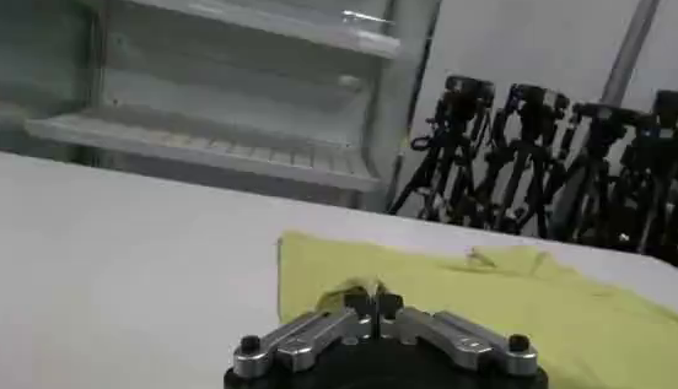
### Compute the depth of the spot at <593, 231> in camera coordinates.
about 1.36 m

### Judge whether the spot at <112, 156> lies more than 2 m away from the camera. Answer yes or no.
no

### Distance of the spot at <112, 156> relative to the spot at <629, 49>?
about 2.10 m

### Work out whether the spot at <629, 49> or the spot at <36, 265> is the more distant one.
the spot at <629, 49>

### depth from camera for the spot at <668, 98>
about 1.74 m

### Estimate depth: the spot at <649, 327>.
about 0.48 m

